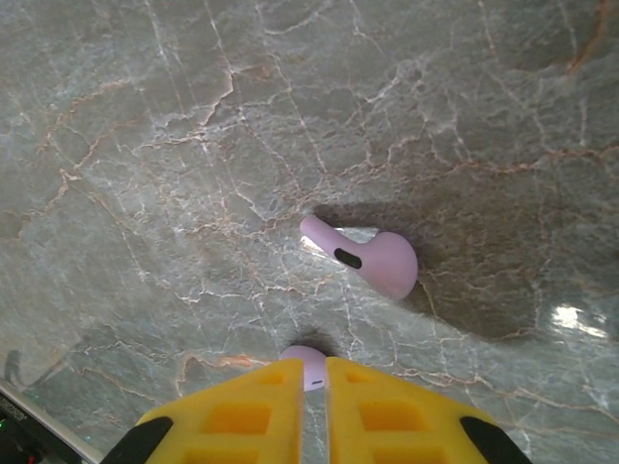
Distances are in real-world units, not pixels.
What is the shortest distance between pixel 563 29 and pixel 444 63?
2.0cm

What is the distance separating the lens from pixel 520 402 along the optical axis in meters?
0.097

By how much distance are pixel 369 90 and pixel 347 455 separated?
0.070 meters

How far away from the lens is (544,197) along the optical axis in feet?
0.249

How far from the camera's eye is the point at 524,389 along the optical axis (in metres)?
0.094

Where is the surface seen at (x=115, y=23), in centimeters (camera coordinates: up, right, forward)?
(6.3, -5.8, 11.5)

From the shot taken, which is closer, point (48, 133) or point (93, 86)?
point (93, 86)

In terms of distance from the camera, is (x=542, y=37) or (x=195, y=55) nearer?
(x=542, y=37)

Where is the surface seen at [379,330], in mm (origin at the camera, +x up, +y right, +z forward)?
(-28, 20, 111)

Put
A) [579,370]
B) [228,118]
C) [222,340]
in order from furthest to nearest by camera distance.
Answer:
[222,340] → [228,118] → [579,370]

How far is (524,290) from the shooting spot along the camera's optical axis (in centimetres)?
8.5

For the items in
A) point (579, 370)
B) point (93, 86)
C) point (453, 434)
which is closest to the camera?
point (453, 434)

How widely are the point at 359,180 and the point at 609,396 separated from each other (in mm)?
74

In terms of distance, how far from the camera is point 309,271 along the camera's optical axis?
0.115 meters

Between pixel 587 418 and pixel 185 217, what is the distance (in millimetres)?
126

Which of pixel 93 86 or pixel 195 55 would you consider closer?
pixel 195 55

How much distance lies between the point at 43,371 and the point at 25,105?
225 mm

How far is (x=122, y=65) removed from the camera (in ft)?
0.397

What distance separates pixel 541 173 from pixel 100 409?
29.6 cm

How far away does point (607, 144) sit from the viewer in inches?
2.65

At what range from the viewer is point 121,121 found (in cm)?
13.2

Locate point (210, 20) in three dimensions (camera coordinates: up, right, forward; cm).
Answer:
(5.4, -2.5, 9.8)

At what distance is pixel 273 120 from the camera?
101 millimetres
